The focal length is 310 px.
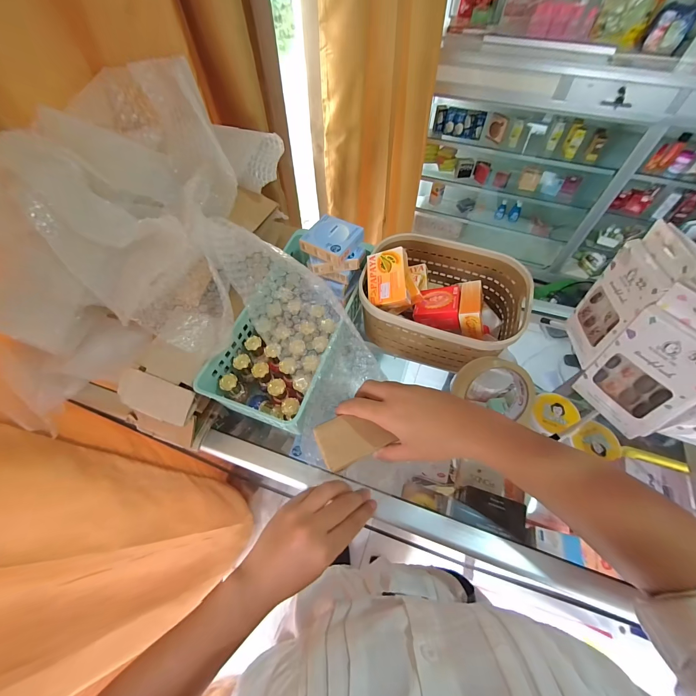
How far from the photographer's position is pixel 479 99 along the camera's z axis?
1379mm

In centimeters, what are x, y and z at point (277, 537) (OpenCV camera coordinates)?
(-7.1, 19.1, 31.0)

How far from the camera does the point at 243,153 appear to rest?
0.432 m

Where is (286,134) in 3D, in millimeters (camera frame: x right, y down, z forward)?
(-132, -459, 661)

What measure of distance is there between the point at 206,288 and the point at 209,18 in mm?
359

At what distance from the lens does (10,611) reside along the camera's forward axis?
0.437m

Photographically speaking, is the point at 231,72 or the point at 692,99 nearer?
the point at 231,72

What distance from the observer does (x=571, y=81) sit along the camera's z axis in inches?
45.01

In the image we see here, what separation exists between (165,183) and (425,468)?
626 mm

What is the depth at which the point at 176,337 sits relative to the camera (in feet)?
1.268

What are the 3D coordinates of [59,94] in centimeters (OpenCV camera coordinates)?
(-39.1, -34.4, 41.6)

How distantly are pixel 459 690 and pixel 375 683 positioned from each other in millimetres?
53

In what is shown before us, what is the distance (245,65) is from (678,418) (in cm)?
69.3

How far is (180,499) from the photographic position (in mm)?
814

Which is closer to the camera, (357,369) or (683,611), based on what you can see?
(683,611)

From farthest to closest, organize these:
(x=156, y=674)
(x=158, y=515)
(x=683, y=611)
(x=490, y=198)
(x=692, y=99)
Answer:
(x=490, y=198), (x=692, y=99), (x=158, y=515), (x=156, y=674), (x=683, y=611)

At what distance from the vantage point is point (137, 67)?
1.280ft

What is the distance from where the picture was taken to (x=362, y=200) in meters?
1.094

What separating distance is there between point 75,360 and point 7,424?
11.2 cm

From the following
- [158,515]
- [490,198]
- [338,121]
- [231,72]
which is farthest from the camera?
[490,198]

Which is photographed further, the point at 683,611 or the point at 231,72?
the point at 231,72

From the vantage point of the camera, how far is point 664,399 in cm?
26.4

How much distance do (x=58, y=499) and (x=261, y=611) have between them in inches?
16.75
